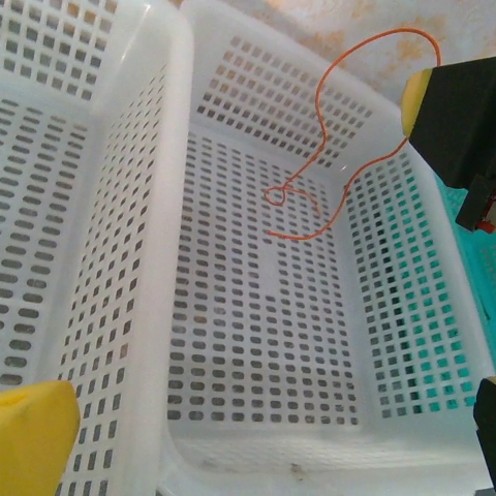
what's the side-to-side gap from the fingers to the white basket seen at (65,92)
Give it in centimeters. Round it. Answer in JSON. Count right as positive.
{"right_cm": -16}
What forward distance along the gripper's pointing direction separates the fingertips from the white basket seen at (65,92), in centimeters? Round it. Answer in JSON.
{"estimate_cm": 25}
